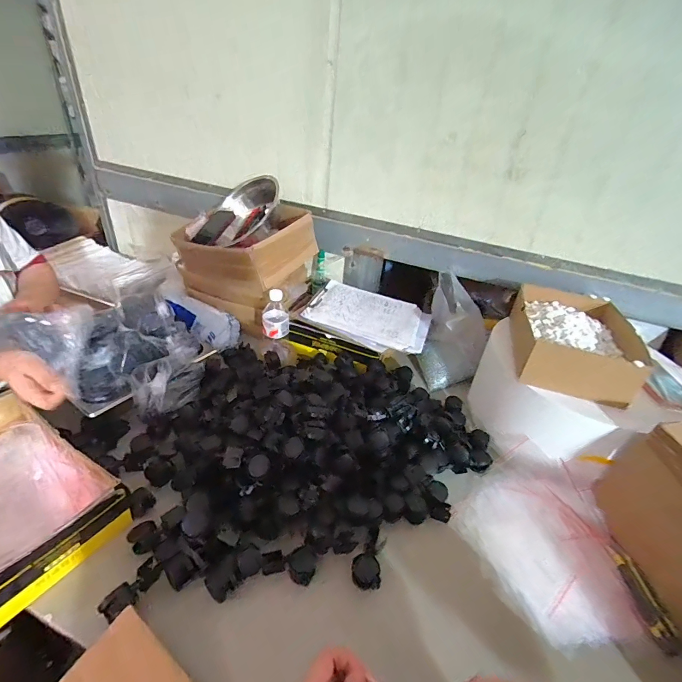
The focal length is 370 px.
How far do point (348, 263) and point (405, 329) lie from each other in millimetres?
314

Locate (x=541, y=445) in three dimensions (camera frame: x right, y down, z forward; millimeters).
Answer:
(418, 217, 771)

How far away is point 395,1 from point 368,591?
1202mm

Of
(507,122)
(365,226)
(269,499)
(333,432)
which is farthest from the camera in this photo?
(365,226)

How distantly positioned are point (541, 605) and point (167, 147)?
5.239 ft

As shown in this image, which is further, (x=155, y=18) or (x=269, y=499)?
(x=155, y=18)

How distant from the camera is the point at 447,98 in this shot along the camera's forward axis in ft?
2.930

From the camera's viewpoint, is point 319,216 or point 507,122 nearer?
point 507,122

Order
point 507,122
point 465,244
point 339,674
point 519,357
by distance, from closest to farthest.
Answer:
point 339,674 < point 519,357 < point 507,122 < point 465,244

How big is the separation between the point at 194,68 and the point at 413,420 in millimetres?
1219

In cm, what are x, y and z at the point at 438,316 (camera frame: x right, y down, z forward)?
(27.7, -6.9, 104.9)

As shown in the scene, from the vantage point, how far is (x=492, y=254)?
38.90 inches

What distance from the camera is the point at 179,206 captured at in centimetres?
135.2

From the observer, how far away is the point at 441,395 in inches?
39.85

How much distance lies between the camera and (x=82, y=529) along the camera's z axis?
555 millimetres

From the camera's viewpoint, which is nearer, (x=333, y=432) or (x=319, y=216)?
(x=333, y=432)

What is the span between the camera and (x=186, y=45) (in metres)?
1.103

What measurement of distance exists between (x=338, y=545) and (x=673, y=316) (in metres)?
0.971

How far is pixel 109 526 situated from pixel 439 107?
112.0cm

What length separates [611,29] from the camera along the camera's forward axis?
73.0 cm

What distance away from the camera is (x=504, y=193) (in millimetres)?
906

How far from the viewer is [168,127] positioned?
1.251 metres

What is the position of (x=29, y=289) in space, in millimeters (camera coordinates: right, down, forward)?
(-648, -108, 769)
